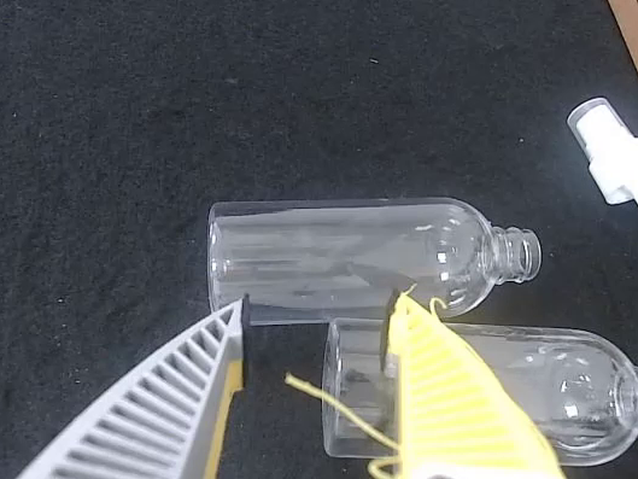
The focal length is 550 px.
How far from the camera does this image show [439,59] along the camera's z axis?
0.270 meters

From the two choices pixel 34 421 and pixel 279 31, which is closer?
pixel 34 421

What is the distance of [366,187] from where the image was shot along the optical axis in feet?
0.767

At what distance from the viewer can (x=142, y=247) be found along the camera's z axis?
0.215 metres

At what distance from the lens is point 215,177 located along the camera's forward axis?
0.760ft

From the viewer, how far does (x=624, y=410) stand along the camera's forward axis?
0.166 m

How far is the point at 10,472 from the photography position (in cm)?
17.7

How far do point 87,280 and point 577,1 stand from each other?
279 mm

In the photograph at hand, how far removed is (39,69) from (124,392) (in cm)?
21.2

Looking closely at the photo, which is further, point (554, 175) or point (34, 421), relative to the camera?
point (554, 175)

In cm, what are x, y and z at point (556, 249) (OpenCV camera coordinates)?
(9.6, 0.4, 22.5)

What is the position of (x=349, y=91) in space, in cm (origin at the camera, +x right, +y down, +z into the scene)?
(1.4, -7.0, 25.8)

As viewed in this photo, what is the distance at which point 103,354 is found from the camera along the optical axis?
0.196 meters

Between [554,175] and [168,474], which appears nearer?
[168,474]

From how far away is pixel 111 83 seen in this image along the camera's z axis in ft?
0.827

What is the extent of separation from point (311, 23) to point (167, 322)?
0.547ft

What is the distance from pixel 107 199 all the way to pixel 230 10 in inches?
4.75

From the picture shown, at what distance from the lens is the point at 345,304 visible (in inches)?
6.36

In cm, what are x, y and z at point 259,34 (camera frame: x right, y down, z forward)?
(-2.9, -10.1, 27.1)

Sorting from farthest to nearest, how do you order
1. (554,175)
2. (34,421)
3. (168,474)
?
(554,175)
(34,421)
(168,474)

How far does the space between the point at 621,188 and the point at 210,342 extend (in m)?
0.192

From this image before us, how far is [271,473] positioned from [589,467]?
108mm

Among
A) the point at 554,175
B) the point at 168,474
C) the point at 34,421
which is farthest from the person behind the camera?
the point at 554,175
